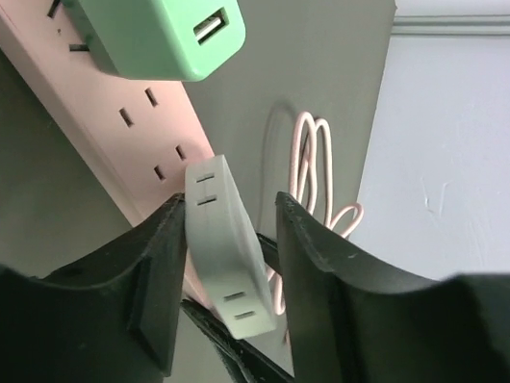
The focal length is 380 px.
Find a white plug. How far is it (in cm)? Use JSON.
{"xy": [220, 236], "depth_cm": 12.7}
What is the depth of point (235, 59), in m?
0.257
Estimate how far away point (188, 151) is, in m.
0.160
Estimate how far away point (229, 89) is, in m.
0.257
